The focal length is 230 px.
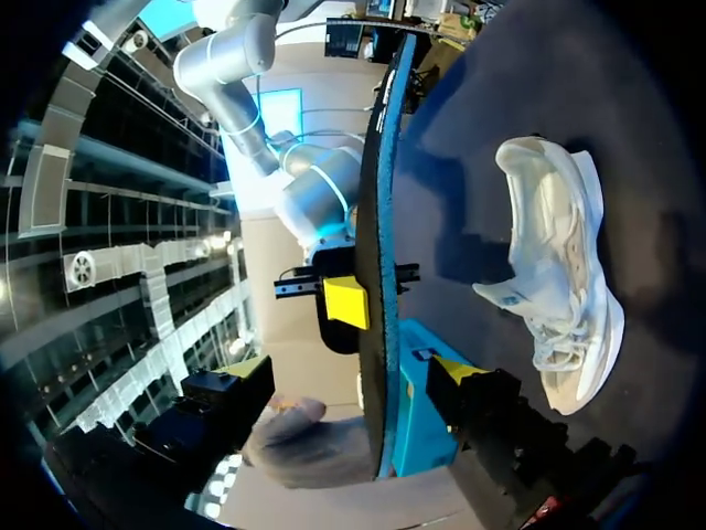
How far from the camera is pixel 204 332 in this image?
482.9 cm

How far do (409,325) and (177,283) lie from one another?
5302 millimetres

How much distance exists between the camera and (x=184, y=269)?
440.2 cm

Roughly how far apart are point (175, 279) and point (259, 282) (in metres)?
3.351

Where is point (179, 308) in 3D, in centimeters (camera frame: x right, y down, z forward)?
(-381.9, 84.1, 412.7)

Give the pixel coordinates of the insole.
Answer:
[375,221]

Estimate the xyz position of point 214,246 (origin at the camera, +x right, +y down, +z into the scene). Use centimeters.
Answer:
(-370.2, -65.0, 555.2)

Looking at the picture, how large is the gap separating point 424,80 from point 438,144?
2059 millimetres

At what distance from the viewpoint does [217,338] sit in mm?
5433

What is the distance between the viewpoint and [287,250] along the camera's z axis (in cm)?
227.8

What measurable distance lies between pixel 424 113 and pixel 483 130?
11.07 inches

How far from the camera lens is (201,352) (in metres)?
4.634

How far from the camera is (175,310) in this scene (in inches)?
157.70

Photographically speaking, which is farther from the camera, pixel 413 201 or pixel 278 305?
pixel 278 305

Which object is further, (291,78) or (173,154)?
(173,154)

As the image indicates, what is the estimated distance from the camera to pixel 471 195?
1.271 feet

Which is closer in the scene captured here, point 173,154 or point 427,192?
point 427,192

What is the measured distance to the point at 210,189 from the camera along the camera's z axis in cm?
491.1
